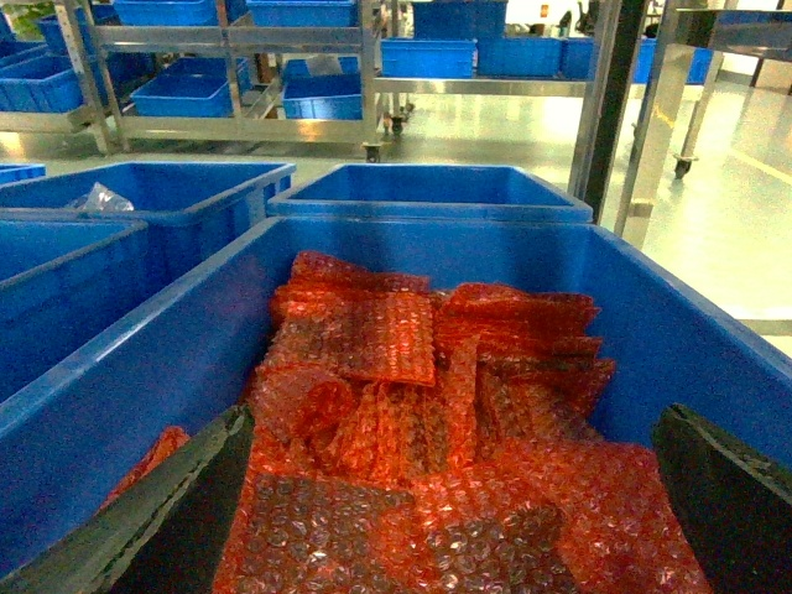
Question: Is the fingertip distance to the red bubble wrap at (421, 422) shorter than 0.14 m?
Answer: no

